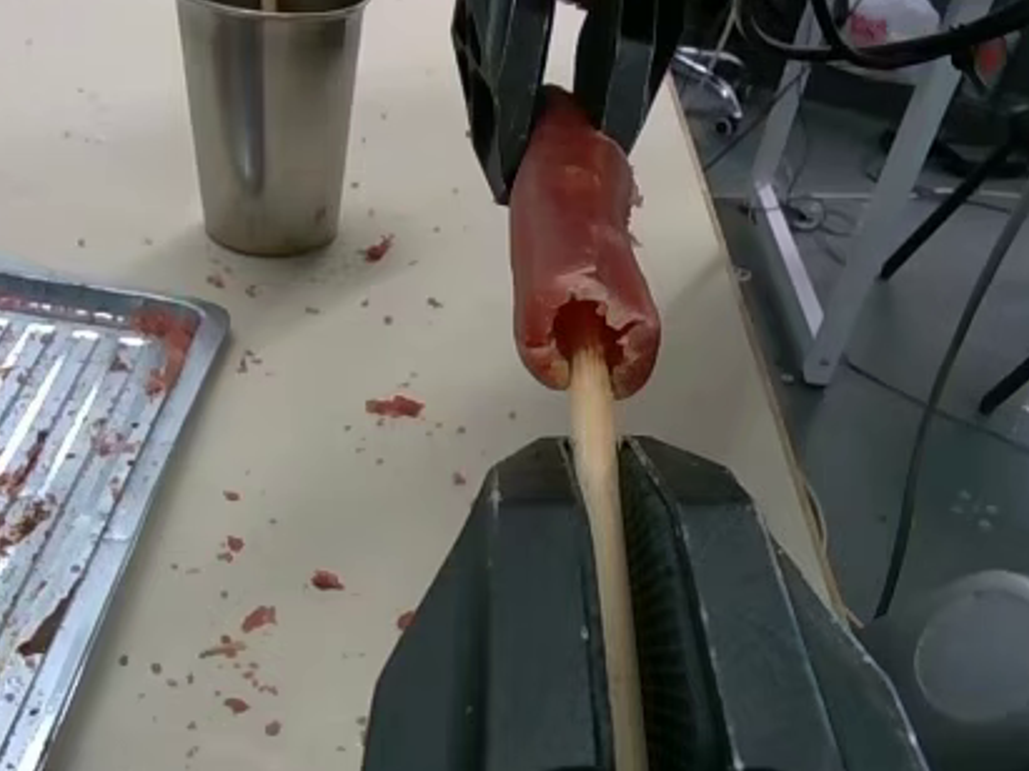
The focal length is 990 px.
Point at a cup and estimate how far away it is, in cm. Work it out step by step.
Location: (266, 73)
Opposite edges: (269, 13), (269, 254)
Size in the image = 254 - 13 = 241 px
True size ≈ 7.9 cm
Depth = focal length * true size / size in the image = 990 * 7.9 / 241 = 32.5 cm
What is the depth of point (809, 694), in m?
0.063
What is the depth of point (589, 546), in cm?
7.3
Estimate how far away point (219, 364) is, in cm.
28.0
